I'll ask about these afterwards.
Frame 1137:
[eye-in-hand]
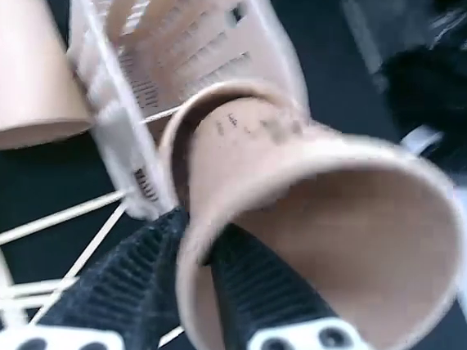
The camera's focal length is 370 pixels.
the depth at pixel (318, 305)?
0.091 m.
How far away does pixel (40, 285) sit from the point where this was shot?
0.265 m.
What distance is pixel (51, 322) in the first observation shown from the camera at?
0.082 m.
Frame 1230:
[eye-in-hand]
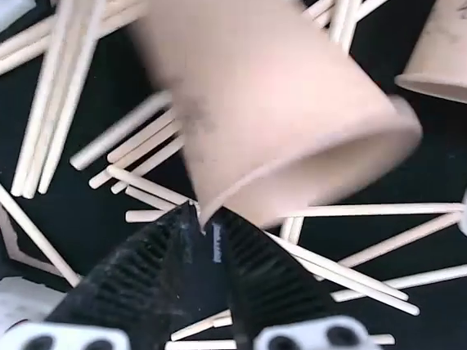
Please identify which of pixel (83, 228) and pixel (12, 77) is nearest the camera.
Pixel (12, 77).
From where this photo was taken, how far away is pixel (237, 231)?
0.119 m.
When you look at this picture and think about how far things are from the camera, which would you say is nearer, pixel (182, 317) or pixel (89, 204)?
Pixel (89, 204).
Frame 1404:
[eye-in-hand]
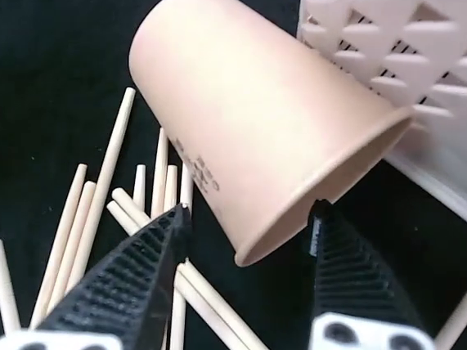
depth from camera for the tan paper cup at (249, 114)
0.107 m.
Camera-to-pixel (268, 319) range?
0.158 m.
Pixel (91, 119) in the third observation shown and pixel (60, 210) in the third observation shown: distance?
0.047 m.
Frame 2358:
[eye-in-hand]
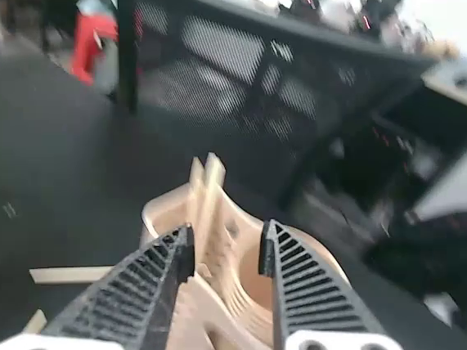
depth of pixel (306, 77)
0.539 m.
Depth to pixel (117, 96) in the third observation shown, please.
0.183 m.
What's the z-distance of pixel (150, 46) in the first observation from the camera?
0.287 m.
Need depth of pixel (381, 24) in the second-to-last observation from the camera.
0.107 m.
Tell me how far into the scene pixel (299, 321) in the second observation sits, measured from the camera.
0.086 m.
